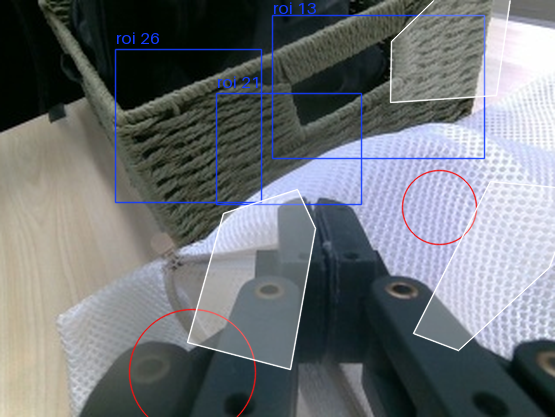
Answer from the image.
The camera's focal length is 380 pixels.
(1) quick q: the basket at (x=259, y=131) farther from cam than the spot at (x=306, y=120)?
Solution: nope
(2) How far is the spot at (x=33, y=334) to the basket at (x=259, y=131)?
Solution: 19.6 cm
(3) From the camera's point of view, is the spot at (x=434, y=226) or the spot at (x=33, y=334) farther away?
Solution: the spot at (x=33, y=334)
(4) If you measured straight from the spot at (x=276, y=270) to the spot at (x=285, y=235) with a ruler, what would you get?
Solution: 0.9 cm
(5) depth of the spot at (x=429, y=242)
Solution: 16.0 cm
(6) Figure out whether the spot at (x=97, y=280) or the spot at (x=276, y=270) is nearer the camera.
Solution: the spot at (x=276, y=270)
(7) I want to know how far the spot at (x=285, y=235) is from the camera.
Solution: 9.3 cm
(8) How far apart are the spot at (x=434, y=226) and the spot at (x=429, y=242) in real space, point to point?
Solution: 0.8 cm
